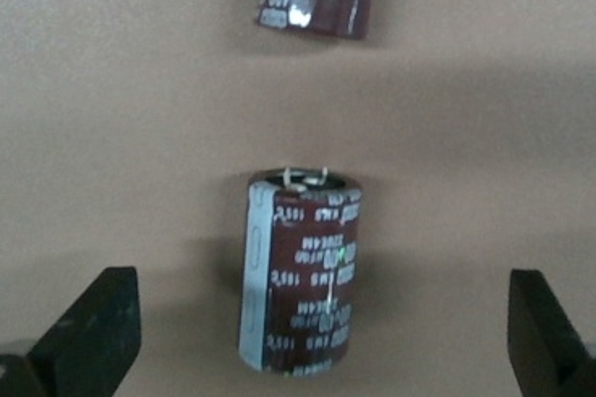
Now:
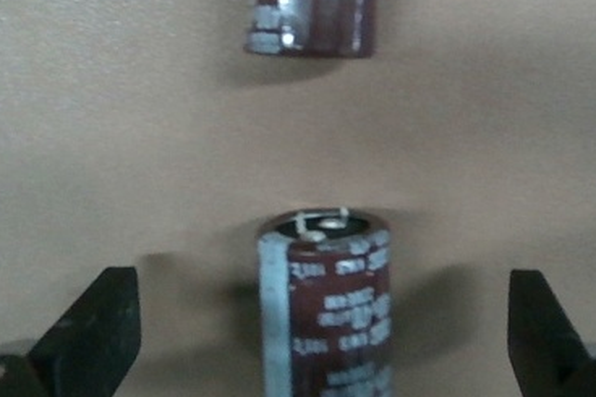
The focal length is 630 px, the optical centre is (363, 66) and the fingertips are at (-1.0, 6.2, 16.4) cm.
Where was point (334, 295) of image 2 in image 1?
[311, 237]
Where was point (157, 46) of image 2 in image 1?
[177, 12]
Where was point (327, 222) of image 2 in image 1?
[310, 179]
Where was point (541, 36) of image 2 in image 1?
[511, 39]
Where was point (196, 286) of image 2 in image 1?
[189, 225]
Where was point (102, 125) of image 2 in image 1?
[120, 76]
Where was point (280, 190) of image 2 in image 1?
[271, 150]
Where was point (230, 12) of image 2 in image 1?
out of view
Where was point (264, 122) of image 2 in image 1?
[263, 89]
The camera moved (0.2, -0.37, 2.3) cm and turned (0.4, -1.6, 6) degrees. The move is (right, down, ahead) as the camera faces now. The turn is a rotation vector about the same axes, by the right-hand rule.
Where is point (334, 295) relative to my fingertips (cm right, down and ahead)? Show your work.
In image 1: (311, 237)
Lens distortion: small
With the camera's turn undone = (311, 237) rotated by (-0.4, 1.6, -6) degrees = (347, 245)
Disparity in y = 245 - 295 = -50 px
Pixels from centre = 245 - 66 = 179 px
Depth = (focal length × move down - pixels from centre × move ahead) / disparity = (630 × (-0.37) - 179 × 2.3) / (-50) = (-233.1 - 411.7) / (-50) = -644.8 / (-50) = 12.9 cm
Right of the camera = (x - centre x) × depth / focal length = (334 - 363) × 12.9 / 630 = -0.6 cm
Down from the camera = (y - centre y) × depth / focal length = (295 - 66) × 12.9 / 630 = 4.7 cm
Offset = (right, down, depth) - fingertips = (-0.6, 4.7, 12.9) - (-1.0, 6.2, 16.4) = (0.4, -1.5, -3.5) cm
If I closed now, would that point be between the fingertips? no
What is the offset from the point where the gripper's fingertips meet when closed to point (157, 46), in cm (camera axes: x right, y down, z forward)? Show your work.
In image 1: (177, 12)
Lens distortion: small
With the camera's turn undone = (177, 12) rotated by (-0.4, 1.6, -6) degrees = (192, 35)
Disparity in x = 192 - 157 = 35 px
Pixels from centre = 192 - 363 = -171 px
Depth = (focal length × move right - pixels from centre × move ahead) / disparity = (630 × 0.2 - (-171) × 2.3) / 35 = (126 - (-393.3)) / 35 = 519.3 / 35 = 14.8 cm
Right of the camera = (x - centre x) × depth / focal length = (157 - 363) × 14.8 / 630 = -4.8 cm
Down from the camera = (y - centre y) × depth / focal length = (46 - 66) × 14.8 / 630 = -0.5 cm
Offset = (right, down, depth) - fingertips = (-4.8, -0.5, 14.8) - (-1.0, 6.2, 16.4) = (-3.8, -6.7, -1.6) cm
If I closed now, would that point be between the fingertips? no
